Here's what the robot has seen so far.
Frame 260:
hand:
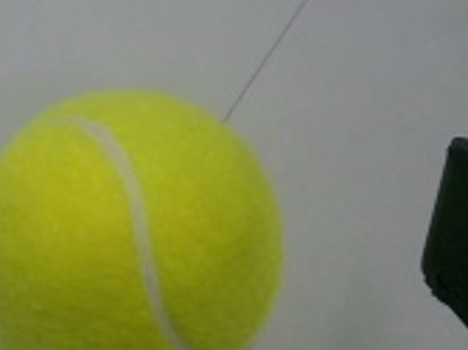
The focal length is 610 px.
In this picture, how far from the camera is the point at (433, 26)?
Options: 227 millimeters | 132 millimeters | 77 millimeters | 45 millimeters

227 millimeters

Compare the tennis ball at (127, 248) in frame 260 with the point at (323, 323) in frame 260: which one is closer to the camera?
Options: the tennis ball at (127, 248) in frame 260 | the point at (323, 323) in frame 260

the tennis ball at (127, 248) in frame 260

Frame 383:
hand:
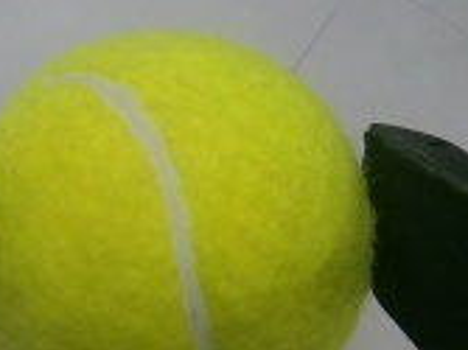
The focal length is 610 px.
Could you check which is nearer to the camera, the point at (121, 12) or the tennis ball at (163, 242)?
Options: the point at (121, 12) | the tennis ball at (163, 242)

the tennis ball at (163, 242)

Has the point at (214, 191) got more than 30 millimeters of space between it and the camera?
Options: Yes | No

Yes

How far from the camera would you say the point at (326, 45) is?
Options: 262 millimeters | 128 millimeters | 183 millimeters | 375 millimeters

262 millimeters

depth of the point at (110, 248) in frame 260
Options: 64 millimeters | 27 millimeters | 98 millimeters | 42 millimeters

98 millimeters

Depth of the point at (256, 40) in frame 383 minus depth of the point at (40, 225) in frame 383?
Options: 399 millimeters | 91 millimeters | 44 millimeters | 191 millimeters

191 millimeters

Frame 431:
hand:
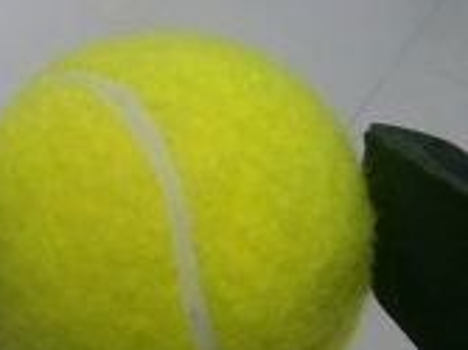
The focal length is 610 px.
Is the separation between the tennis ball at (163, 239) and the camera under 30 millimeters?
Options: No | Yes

No

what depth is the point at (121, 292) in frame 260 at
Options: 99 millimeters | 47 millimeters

99 millimeters

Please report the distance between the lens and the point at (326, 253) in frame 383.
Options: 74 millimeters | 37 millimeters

74 millimeters

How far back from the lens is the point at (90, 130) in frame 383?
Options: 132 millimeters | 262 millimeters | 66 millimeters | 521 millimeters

66 millimeters

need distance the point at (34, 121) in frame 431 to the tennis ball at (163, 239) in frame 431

22 millimeters

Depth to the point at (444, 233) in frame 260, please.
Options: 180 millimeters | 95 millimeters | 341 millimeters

95 millimeters

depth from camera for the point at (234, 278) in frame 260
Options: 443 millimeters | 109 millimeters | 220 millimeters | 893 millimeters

109 millimeters

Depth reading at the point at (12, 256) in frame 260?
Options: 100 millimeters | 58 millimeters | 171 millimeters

100 millimeters

